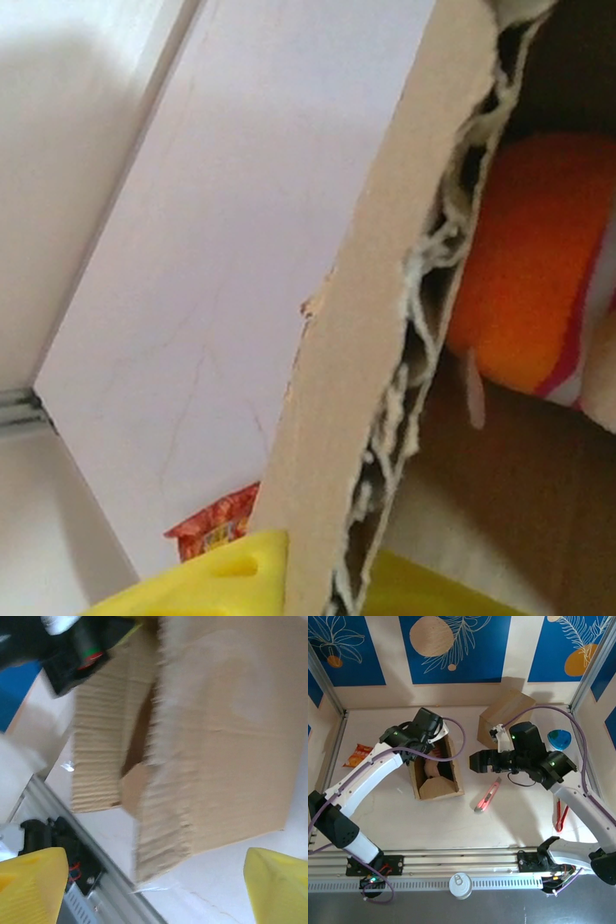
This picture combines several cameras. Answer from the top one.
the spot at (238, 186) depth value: 46.6 cm
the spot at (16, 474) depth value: 64.9 cm
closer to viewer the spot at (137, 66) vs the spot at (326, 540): The spot at (326, 540)
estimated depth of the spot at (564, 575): 17.5 cm
